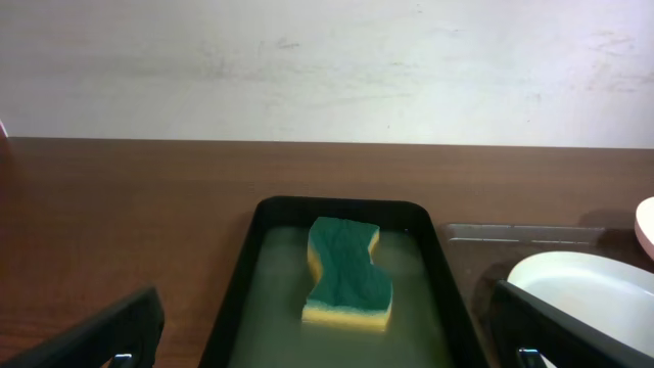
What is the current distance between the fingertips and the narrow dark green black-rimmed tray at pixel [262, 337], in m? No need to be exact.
~0.20 m
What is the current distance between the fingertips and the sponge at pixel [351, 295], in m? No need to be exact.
~0.18 m
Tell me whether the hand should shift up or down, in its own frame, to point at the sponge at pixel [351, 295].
down
